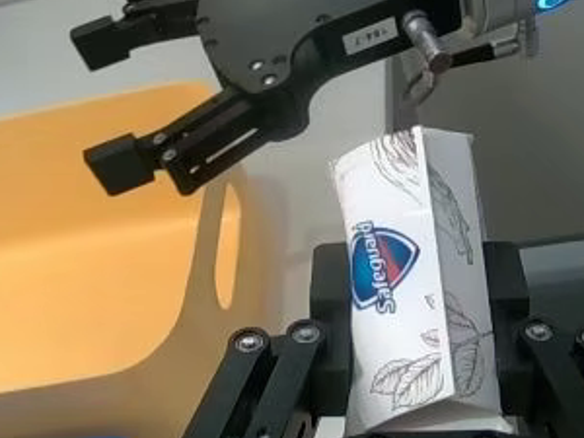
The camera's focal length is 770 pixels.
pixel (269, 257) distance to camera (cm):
50.7
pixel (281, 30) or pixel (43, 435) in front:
pixel (281, 30)
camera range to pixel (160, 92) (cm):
43.8
